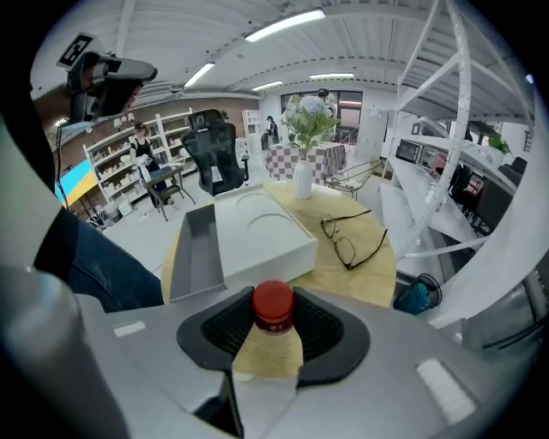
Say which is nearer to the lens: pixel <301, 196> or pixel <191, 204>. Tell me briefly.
Pixel <301, 196> is nearer.

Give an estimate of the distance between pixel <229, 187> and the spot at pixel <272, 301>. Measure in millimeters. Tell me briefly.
Roughly 1375 mm.

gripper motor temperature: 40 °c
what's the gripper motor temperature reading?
the gripper motor is reading 40 °c.

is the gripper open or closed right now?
closed around an object

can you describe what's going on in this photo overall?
a gripper is holding something with a red top over a light wooden table that has an open box, a pair of glasses and a vase of flowers on it. behind it is a bright, white room with a black office chair, shelves, and a table with a checked cloth. a person is standing near the shelves on the left, and someone's arm and jeans are visible close to the camera.

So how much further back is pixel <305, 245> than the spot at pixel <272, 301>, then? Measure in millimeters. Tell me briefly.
Pixel <305, 245> is 97 mm farther back.

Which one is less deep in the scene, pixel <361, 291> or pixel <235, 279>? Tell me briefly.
Going with pixel <235, 279>.

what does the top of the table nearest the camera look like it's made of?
it looks like light-coloured wood.

